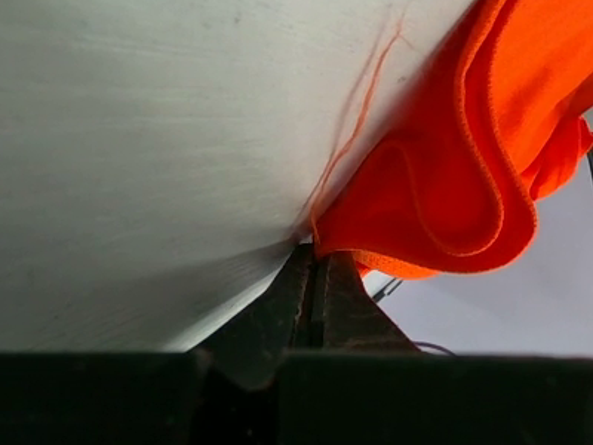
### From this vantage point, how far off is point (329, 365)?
3.5cm

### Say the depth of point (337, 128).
9.6cm

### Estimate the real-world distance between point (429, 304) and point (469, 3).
95.3cm

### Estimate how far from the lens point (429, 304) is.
100.9cm

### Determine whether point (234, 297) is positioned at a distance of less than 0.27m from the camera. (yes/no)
yes

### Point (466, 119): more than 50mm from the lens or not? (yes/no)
yes

